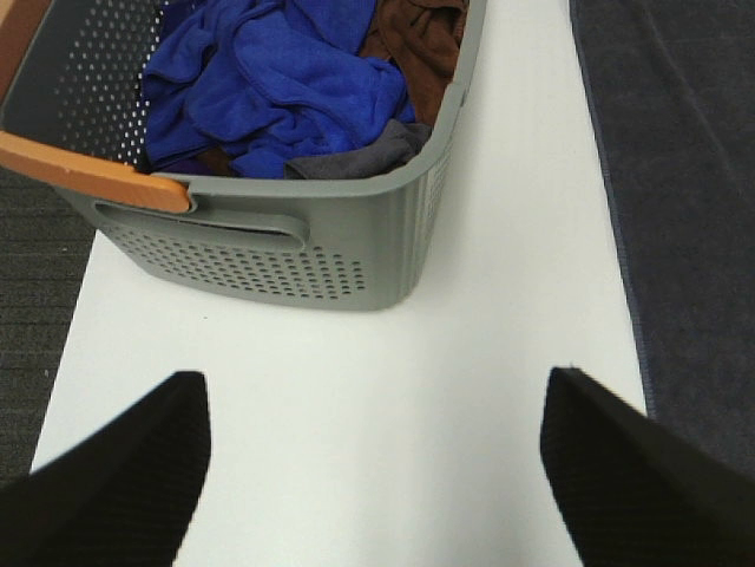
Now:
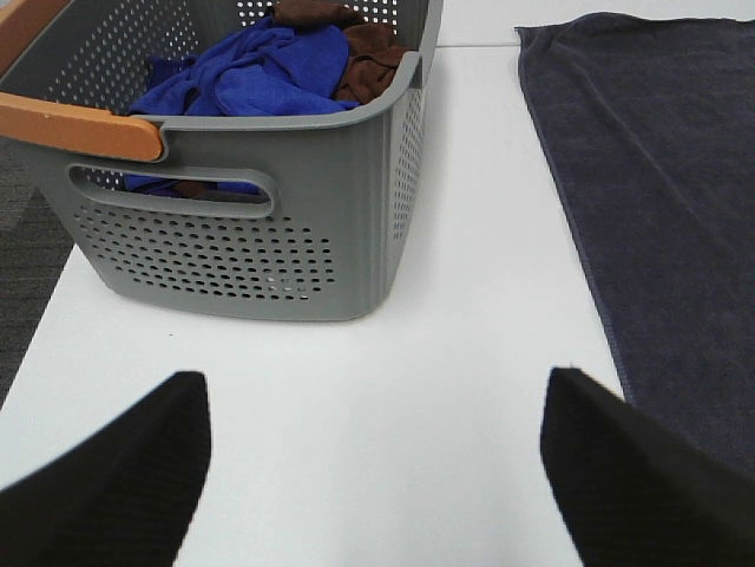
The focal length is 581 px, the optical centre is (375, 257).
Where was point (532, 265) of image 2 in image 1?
[565, 251]
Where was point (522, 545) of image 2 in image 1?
[533, 545]
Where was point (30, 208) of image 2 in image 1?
hidden
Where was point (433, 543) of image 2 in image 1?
[453, 540]
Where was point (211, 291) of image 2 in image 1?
[242, 287]
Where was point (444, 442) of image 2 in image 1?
[466, 442]
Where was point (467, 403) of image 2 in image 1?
[491, 403]
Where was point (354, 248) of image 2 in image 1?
[385, 267]
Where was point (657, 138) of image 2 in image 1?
[716, 95]
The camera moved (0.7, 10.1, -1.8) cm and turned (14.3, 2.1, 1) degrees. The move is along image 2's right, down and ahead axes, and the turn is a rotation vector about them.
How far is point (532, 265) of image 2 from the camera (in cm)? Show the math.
In image 1: (565, 251)
Lens distortion: small
Without the rotation = (565, 251) rotated by (-14.3, -2.1, -1) degrees = (548, 395)
Shift in y = 395 - 265 = 130 px
Pixels from centre = 395 - 257 = 138 px
Depth = (focal length * move down - pixels from centre * move ahead) / shift = (581 * 10.1 - 138 * (-1.8)) / 130 = (5868.1 - (-248.4)) / 130 = 6116.5 / 130 = 47.0 cm
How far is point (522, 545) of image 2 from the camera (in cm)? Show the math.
In image 1: (533, 545)
Lens distortion: small
Without the rotation = (533, 545) rotated by (-14.3, -2.1, -1) degrees = (544, 748)
Shift in y = 748 - 545 = 203 px
Pixels from centre = 748 - 257 = 491 px
Depth = (focal length * move down - pixels from centre * move ahead) / shift = (581 * 10.1 - 491 * (-1.8)) / 203 = (5868.1 - (-883.8)) / 203 = 6751.9 / 203 = 33.3 cm
